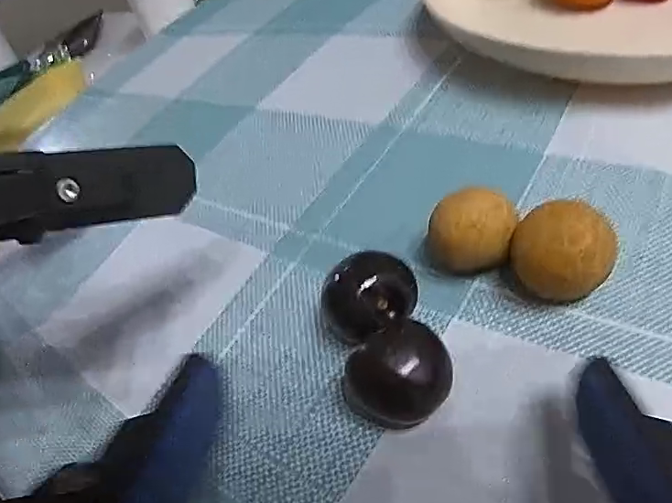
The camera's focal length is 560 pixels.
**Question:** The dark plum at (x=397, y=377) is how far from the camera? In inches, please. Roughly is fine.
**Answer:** 5 in

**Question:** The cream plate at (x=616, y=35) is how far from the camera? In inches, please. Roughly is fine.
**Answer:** 9 in

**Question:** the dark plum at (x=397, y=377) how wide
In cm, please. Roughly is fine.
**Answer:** 3 cm

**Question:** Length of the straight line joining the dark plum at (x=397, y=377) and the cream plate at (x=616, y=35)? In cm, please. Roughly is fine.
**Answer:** 20 cm

